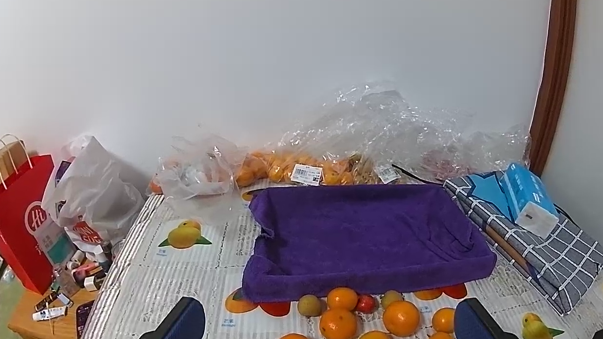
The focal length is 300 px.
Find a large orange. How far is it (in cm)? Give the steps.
Position in the image: (336, 323)
Endpoints: (319, 322), (357, 328)
Apparent size = √((357 − 319)² + (328 − 322)²) = 38 px
True size ≈ 4.2 cm
Distance from the camera = focal length × true size ÷ apparent size = 300 × 4.2 ÷ 38 = 33.2 cm
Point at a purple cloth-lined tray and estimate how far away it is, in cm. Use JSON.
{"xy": [366, 238], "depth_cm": 46.4}
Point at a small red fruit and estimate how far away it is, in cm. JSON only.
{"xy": [366, 303], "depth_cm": 34.7}
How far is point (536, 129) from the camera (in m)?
0.674
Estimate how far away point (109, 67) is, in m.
0.475
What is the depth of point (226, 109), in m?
0.587
